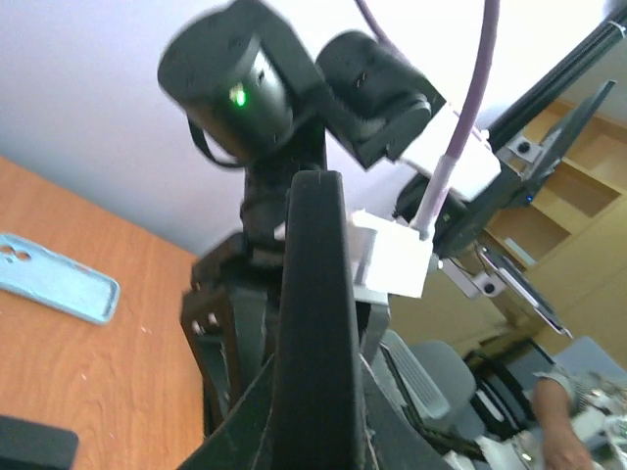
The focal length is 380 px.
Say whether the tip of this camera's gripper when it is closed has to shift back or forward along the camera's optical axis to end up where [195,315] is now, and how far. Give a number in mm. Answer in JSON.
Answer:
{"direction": "forward", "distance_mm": 110}

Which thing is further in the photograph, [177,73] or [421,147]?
[421,147]

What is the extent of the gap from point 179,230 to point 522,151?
28.35 inches

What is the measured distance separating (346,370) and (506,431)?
3.20m

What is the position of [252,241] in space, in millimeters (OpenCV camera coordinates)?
(-30, 3, 196)

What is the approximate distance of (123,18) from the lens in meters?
0.54

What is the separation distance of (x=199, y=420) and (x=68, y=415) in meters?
0.15

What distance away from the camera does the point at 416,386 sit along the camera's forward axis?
1.42 m

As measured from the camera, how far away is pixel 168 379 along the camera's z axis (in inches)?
19.25

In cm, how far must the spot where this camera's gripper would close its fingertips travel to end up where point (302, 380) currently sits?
4.1

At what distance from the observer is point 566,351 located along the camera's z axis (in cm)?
299.6

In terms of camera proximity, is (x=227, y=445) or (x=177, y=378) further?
(x=177, y=378)

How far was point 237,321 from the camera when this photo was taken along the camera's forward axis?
17.7cm

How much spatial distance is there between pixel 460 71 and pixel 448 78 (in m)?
0.03

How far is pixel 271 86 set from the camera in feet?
0.65

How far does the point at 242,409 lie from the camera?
6.4 cm

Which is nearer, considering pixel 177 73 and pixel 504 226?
pixel 177 73

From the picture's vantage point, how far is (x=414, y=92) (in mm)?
233

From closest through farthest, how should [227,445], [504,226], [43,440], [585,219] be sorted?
1. [227,445]
2. [43,440]
3. [585,219]
4. [504,226]

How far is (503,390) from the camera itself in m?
2.90

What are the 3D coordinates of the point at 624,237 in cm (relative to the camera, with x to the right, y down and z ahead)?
(253.9, 1.0, 306.2)

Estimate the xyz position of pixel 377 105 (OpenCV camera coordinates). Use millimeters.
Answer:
(41, -79, 231)

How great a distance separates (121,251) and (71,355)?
0.21m

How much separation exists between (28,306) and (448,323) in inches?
138.29

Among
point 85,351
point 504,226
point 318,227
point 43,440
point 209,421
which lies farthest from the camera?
point 504,226

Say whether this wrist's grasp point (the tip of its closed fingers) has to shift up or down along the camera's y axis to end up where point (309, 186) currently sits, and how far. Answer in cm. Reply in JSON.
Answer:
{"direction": "up", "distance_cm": 4.6}

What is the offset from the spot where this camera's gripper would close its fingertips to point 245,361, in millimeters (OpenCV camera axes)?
(-31, 23, 82)
